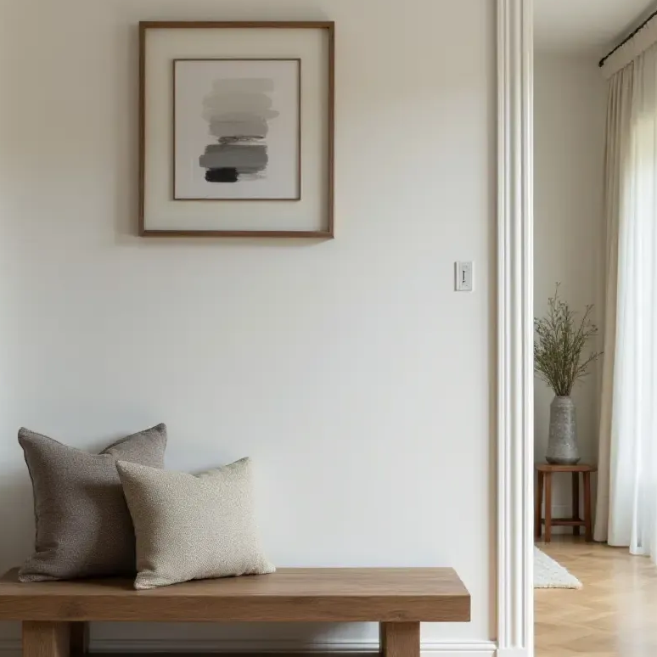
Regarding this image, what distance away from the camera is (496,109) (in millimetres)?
2999

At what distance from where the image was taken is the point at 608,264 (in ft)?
17.7

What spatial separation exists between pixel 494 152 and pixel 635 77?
2564 millimetres

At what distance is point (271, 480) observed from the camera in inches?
119

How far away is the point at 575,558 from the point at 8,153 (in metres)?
3.40

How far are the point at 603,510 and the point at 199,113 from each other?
11.4ft

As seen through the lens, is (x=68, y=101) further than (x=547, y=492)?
No

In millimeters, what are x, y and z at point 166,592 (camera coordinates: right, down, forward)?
(-439, 717, 2619)

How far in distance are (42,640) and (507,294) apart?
1678mm

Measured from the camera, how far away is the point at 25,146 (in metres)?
3.01

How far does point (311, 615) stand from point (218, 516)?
0.38 meters

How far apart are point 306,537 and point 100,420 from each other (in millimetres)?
740

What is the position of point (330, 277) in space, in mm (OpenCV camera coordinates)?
(7, -160, 3022)

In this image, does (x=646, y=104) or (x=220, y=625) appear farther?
(x=646, y=104)

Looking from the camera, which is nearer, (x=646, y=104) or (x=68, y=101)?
(x=68, y=101)

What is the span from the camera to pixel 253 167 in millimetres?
3000

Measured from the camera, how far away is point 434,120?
302 cm

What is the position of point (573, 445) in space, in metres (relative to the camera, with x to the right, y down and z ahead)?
(1.37, 0.65, 5.40)

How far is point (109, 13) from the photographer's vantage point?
3009 mm

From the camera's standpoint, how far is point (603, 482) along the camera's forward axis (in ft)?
17.6

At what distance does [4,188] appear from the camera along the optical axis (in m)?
3.01
